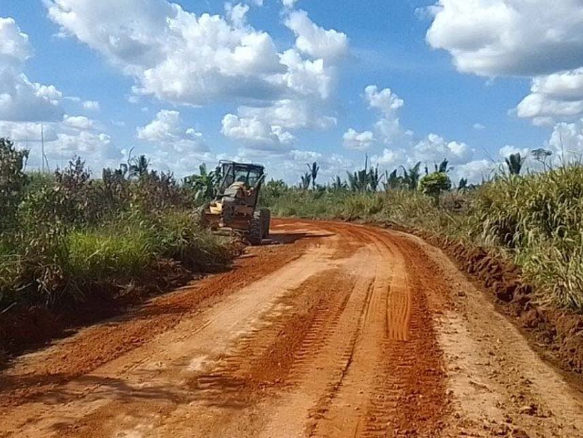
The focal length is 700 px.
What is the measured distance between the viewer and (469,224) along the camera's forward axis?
17.4 meters

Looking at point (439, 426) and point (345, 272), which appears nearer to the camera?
point (439, 426)

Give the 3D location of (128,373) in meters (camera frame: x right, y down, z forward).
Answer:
(-1.60, 1.51, 6.84)

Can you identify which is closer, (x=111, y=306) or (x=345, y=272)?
(x=111, y=306)

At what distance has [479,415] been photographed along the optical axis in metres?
5.82

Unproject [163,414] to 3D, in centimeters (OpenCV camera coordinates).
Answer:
(-103, 157, 563)

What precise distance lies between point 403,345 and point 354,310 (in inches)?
75.5

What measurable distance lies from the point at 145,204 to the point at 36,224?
508cm

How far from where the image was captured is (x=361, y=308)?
10.1 meters

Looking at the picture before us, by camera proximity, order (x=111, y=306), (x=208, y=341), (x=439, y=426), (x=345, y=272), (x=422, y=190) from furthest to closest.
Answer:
(x=422, y=190), (x=345, y=272), (x=111, y=306), (x=208, y=341), (x=439, y=426)

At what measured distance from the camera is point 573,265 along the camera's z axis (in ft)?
31.5

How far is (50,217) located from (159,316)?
2911mm

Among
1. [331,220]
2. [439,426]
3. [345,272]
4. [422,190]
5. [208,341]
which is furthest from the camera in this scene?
[331,220]

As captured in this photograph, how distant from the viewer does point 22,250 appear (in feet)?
31.8

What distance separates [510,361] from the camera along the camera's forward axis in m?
7.65

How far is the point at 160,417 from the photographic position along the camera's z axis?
5550 mm

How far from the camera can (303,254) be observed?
56.0ft

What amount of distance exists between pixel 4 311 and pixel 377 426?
205 inches

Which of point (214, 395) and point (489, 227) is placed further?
point (489, 227)

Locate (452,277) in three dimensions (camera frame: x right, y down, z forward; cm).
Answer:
(317, 115, 1372)

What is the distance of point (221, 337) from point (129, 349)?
108cm

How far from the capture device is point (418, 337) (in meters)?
8.50

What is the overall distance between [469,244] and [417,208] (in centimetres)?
1267
